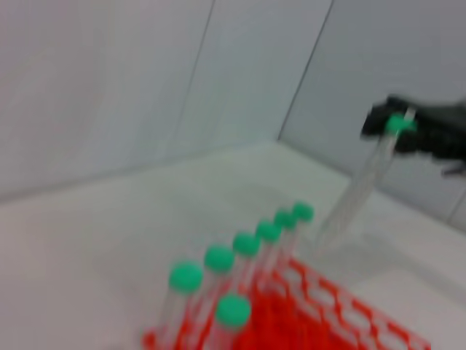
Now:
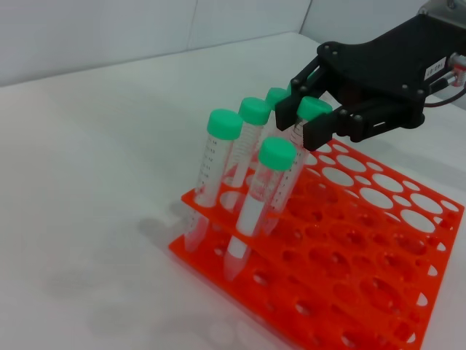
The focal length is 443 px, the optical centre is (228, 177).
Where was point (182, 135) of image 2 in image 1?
[153, 257]
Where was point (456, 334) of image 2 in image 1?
out of view
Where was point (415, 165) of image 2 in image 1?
[386, 288]
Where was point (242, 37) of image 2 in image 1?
[223, 145]
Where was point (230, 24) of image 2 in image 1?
[211, 135]
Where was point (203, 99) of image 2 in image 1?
[179, 214]
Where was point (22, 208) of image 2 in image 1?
out of view
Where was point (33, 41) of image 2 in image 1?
[14, 163]
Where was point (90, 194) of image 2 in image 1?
[50, 332]
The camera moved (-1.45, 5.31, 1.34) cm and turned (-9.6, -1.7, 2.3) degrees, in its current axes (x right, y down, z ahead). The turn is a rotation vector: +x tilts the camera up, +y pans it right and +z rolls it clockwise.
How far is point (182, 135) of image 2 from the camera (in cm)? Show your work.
Same point in image 1: (153, 257)
Lens distortion: small
Corrected for the turn = (153, 257) rotated by (9.6, 1.7, -2.3) degrees = (169, 184)
Parallax in y = 184 - 135 = 49 px
Pixels from centre = 184 - 177 = 7 px
Depth = (focal length * move down - pixels from centre * move ahead) / parallax = (443 * 5.31 - 7 * 1.34) / 49 = (2352.33 - 9.38) / 49 = 2342.95 / 49 = 47.8 cm
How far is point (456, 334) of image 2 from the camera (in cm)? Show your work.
Same point in image 1: out of view, so can't triangulate
Estimated depth ≈ 35.0 cm
